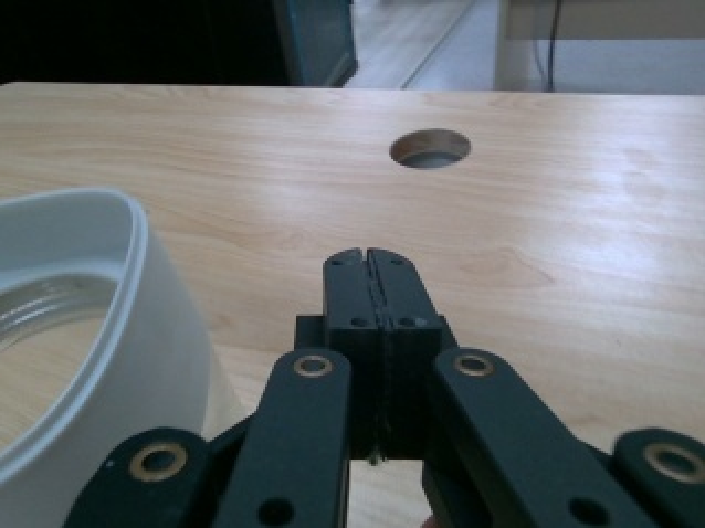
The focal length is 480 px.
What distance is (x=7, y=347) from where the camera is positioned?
21.8 cm

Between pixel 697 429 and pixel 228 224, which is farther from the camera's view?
pixel 228 224

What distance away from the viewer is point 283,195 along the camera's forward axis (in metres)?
0.284

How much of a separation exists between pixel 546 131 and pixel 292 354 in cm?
27.1

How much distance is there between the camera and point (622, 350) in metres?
0.177

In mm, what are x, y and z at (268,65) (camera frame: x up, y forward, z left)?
(559, 1336, 237)

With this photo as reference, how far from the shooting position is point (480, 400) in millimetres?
65

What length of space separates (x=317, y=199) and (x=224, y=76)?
1.209 m

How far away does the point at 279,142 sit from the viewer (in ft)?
1.096

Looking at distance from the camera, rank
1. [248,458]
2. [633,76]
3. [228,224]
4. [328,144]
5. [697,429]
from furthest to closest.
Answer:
[633,76] → [328,144] → [228,224] → [697,429] → [248,458]

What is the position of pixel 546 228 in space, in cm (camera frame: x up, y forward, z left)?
(1.7, 23.0, -9.1)

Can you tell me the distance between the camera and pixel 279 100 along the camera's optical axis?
38.9 cm

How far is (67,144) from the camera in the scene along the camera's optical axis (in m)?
0.389

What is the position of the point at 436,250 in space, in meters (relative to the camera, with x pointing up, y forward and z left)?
(0.006, 0.229, -0.039)

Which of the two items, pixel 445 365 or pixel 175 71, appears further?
pixel 175 71

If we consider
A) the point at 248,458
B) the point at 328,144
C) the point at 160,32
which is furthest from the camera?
the point at 160,32

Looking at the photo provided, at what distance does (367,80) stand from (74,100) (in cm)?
153.9

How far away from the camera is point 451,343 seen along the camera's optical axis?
0.084 meters

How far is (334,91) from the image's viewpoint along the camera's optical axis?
386 mm

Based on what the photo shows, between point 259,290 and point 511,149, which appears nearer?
point 259,290

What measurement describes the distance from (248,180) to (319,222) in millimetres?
72

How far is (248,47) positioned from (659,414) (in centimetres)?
135.8

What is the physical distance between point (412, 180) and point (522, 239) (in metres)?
0.076
